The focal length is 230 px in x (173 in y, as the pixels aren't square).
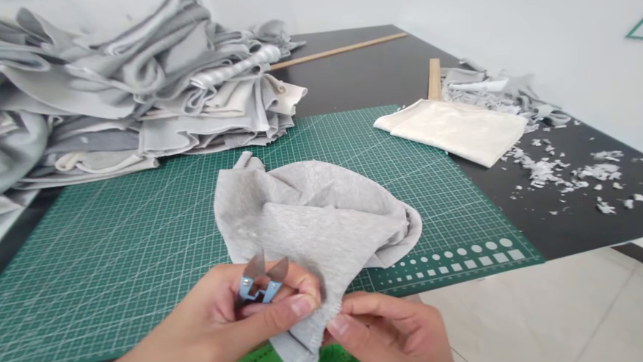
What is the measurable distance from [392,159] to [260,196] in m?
0.215

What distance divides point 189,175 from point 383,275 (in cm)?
36.2

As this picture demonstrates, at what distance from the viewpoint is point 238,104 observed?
0.374 m

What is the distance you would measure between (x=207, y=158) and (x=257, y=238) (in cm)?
25.0

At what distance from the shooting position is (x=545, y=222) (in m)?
0.241

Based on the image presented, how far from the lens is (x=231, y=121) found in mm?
388

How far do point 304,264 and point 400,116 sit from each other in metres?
0.392

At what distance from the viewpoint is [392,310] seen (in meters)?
0.140

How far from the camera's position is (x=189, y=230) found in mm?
315

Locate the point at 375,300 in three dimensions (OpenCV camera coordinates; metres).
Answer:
(0.038, 0.111, 0.144)

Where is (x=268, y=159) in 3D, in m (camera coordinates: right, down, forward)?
(-0.086, -0.046, 0.405)

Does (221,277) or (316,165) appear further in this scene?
(316,165)

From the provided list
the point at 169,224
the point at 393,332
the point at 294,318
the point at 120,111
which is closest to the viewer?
the point at 294,318

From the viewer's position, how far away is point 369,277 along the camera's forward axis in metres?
0.224

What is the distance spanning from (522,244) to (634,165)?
0.927ft

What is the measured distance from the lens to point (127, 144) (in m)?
0.425

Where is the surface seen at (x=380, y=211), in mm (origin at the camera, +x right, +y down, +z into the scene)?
(76, 51, 278)

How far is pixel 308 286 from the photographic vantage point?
5.52 inches

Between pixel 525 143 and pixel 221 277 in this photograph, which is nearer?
pixel 221 277

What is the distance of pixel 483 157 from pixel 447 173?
0.069 metres

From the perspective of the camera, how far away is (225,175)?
0.274m

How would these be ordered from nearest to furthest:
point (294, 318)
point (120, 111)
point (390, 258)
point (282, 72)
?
point (294, 318) → point (390, 258) → point (120, 111) → point (282, 72)
